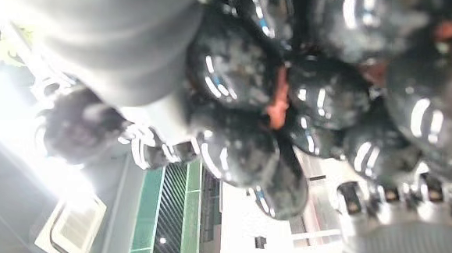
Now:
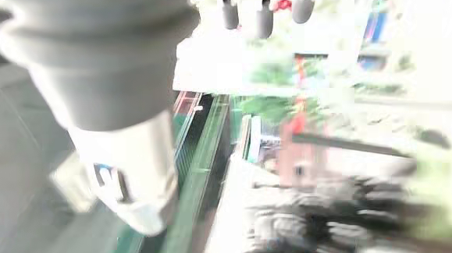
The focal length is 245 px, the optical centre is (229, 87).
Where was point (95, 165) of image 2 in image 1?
on the gripper
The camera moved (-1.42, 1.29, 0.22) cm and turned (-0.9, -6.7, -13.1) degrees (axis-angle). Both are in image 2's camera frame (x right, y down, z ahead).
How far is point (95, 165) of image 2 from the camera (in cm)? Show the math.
Match in image 1: it moves with the camera, so can't triangulate
Depth ≈ 7.3 cm
